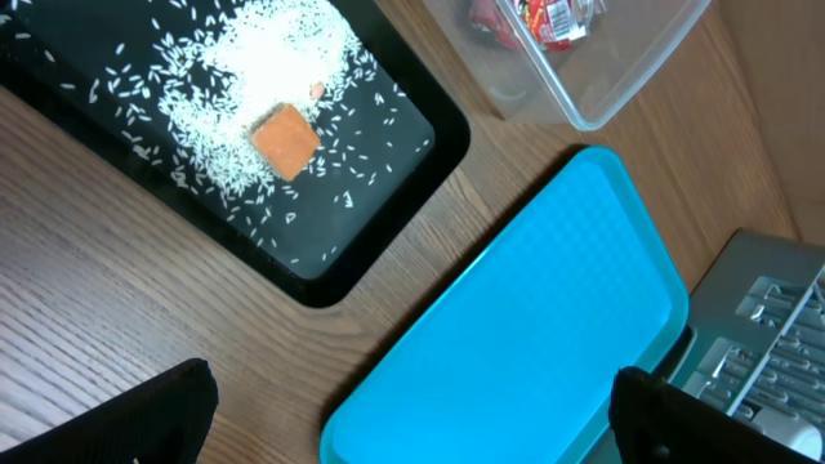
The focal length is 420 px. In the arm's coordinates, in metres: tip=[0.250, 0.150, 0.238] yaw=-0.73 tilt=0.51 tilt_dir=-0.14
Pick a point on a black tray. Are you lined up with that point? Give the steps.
Black tray: at (325, 250)
Where the gripper would land: (275, 223)
Offset right in the picture: about 0.037 m
Offset up in the picture: about -0.023 m
Picture right, in the arm's axes = (cos(yaw), sin(yaw)) = (cos(-0.73), sin(-0.73)) = (0.745, -0.667)
Picture up, in the arm's axes = (-sin(yaw), cos(yaw)) = (0.667, 0.745)
Move = offset right * picture right + offset up * picture up = 0.037 * (0.745, -0.667) + (-0.023) * (0.667, 0.745) = (0.012, -0.042) m
Target = tip + move = (0.250, 0.150) + (0.012, -0.042) = (0.262, 0.108) m
Distance to move = sqrt(0.012^2 + (-0.042)^2) = 0.044 m
Lined up (within 0.02 m)? 0.044 >= 0.02, so no
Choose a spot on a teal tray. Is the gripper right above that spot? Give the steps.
Teal tray: at (562, 309)
Where the gripper would land: (275, 223)
Offset right in the picture: about 0.292 m
Offset up in the picture: about -0.110 m
Picture right, in the arm's axes = (cos(yaw), sin(yaw)) = (cos(-0.73), sin(-0.73)) = (0.745, -0.667)
Picture up, in the arm's axes = (-sin(yaw), cos(yaw)) = (0.667, 0.745)
Move = offset right * picture right + offset up * picture up = 0.292 * (0.745, -0.667) + (-0.110) * (0.667, 0.745) = (0.144, -0.277) m
Target = tip + move = (0.250, 0.150) + (0.144, -0.277) = (0.394, -0.127) m
Distance to move = sqrt(0.144^2 + (-0.277)^2) = 0.312 m
Lined up (within 0.02 m)? 0.312 >= 0.02, so no
